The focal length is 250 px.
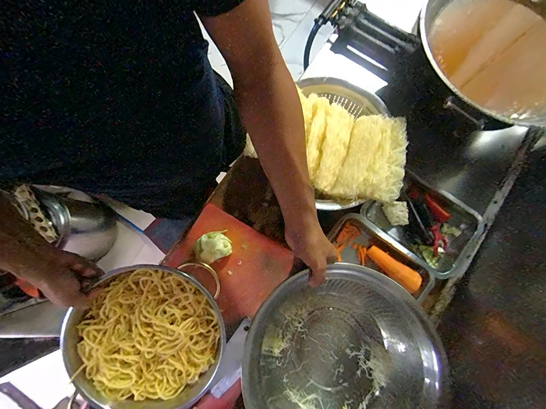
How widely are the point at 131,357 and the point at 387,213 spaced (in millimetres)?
636

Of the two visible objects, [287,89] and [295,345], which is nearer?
[287,89]

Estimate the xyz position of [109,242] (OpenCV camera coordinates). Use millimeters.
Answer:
(-970, 225, 1462)

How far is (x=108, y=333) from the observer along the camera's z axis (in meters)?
0.465

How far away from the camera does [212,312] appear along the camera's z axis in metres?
0.516

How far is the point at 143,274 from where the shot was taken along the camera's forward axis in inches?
19.44

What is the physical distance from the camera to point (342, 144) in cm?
58.1

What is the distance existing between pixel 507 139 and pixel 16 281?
2281 mm

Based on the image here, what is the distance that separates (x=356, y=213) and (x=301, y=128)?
31.8 cm

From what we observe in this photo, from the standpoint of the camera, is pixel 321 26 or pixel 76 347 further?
pixel 321 26

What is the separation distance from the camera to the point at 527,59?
2.288 feet

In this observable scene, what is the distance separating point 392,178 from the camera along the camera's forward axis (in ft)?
1.746

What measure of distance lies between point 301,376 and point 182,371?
0.235 m

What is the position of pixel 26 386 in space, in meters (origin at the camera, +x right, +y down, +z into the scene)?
(-1.530, 1.136, 1.534)

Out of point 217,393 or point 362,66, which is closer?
point 217,393

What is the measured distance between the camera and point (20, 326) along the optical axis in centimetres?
155.7

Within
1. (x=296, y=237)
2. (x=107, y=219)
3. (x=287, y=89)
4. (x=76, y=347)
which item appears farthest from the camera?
(x=107, y=219)

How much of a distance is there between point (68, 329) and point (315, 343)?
1.569 ft

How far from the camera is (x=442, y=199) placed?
63.4 cm

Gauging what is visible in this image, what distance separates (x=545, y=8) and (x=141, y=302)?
1.143 m

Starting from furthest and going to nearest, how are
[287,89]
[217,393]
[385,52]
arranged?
1. [385,52]
2. [217,393]
3. [287,89]

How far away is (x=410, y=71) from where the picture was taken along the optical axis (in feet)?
2.297

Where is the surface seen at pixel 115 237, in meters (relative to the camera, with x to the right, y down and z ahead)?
(-0.956, 0.199, 1.501)
